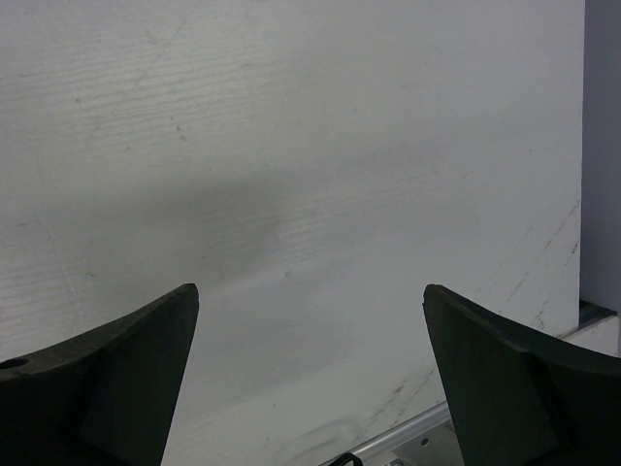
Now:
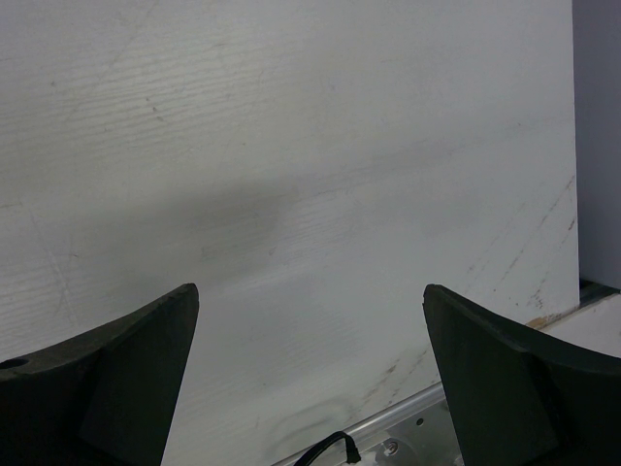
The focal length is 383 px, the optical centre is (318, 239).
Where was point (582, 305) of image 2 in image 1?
[581, 326]
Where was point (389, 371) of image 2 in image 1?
[396, 391]
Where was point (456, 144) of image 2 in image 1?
[470, 168]
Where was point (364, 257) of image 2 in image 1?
[377, 279]
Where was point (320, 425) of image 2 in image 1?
[327, 445]
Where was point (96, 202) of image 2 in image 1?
[115, 221]
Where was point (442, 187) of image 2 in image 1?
[456, 211]
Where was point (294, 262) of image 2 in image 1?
[310, 284]
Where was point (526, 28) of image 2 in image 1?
[541, 57]
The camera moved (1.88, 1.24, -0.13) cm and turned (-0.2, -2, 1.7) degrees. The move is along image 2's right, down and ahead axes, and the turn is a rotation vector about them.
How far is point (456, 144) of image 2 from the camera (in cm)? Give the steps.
Match in image 1: (470, 168)
Lens distortion: small
With the camera's turn undone = (470, 168) rotated by (0.2, 2, -1.7) degrees = (484, 161)
Disparity in x = 484 - 456 = 28 px
Pixels from centre = 484 - 318 = 166 px
Depth = (focal length · move right - pixels from centre · move ahead) / disparity = (383 · 1.88 - 166 · (-0.13)) / 28 = (720.04 - (-21.58)) / 28 = 741.62 / 28 = 26.5 cm
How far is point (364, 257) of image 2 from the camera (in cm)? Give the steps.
Match in image 1: (377, 279)
Lens distortion: small
With the camera's turn undone = (377, 279) rotated by (0.2, 2, -1.7) degrees = (392, 276)
Disparity in x = 392 - 364 = 28 px
Pixels from centre = 392 - 318 = 74 px
Depth = (focal length · move right - pixels from centre · move ahead) / disparity = (383 · 1.88 - 74 · (-0.13)) / 28 = (720.04 - (-9.62)) / 28 = 729.66 / 28 = 26.1 cm
